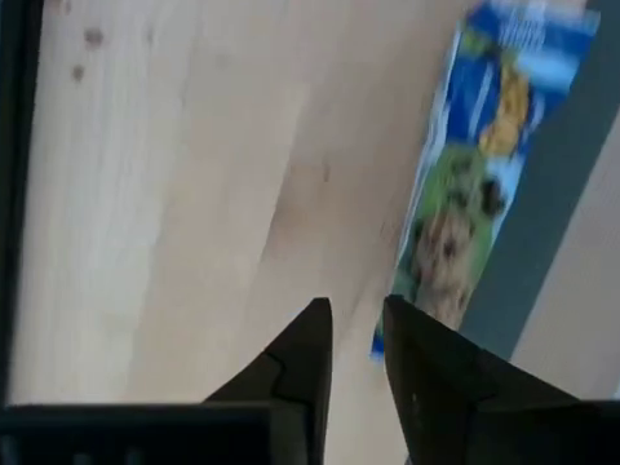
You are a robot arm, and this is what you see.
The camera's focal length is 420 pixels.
what is distance of the spot at 44,94 to the camera
=> About 171 millimetres.
Where along the depth axis is the blue granola bar at pixel 481,181, counting from the camera? If something is missing from the image, reply 'n/a'.
=> About 134 millimetres.
i need the depth for the spot at 370,164
=> About 163 millimetres.
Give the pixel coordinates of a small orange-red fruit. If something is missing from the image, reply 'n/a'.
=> n/a
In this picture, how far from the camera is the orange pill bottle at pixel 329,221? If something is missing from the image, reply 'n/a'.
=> n/a
